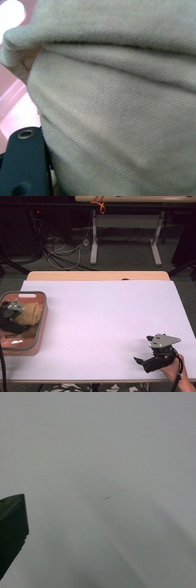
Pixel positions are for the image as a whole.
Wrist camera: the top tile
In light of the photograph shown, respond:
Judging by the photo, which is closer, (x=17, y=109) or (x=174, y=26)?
(x=174, y=26)

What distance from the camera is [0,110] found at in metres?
0.238

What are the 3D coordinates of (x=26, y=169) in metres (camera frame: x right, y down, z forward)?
(-0.024, 0.024, 0.063)

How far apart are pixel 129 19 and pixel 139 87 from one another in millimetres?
21

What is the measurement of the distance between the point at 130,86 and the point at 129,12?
2.3cm

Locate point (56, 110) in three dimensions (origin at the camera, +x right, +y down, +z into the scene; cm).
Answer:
(-1.4, 0.5, 6.6)

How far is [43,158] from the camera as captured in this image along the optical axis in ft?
0.221

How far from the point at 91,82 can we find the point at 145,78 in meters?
0.017

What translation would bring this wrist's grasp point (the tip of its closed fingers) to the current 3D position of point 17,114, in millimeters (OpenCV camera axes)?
(-123, 14, 121)

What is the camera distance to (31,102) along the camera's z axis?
0.750ft

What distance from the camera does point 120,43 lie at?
54mm

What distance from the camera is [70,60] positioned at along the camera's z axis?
0.210 ft

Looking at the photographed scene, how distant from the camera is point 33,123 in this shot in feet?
0.728

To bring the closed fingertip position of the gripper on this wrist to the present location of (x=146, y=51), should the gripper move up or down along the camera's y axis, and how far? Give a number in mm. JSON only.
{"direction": "up", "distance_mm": 21}

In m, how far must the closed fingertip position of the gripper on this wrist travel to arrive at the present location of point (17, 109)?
0.174

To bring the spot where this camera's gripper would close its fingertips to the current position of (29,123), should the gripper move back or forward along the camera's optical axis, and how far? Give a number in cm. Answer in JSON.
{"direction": "forward", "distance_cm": 11.3}

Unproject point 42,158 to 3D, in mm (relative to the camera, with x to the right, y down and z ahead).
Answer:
(-20, 22, 67)

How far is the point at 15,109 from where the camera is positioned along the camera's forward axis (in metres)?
0.232

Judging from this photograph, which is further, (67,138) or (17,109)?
(17,109)

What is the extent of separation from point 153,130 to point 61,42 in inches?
1.69

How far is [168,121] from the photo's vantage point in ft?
0.174

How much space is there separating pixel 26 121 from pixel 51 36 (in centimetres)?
18.3

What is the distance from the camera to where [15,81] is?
241mm

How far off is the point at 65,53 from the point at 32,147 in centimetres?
3.9

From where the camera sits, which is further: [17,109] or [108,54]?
[17,109]
